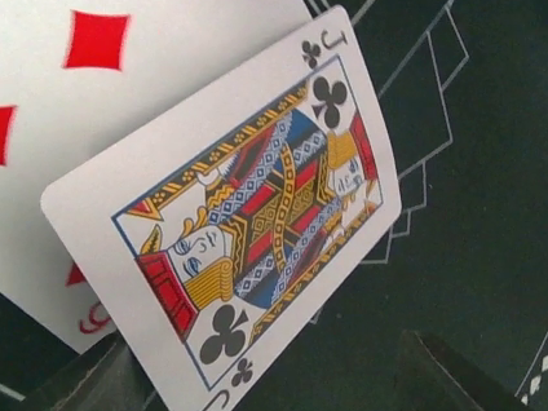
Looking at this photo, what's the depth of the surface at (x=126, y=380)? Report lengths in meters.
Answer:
It's 0.085 m away.
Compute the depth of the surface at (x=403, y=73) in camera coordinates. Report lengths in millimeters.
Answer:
Maybe 138 mm.
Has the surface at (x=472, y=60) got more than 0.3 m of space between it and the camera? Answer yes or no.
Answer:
No
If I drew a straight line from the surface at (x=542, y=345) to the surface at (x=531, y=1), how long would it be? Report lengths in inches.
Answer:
Looks like 5.5 in.
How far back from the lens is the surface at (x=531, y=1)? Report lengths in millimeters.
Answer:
Roughly 166 mm.
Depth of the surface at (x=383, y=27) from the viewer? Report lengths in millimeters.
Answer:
Close to 130 mm.
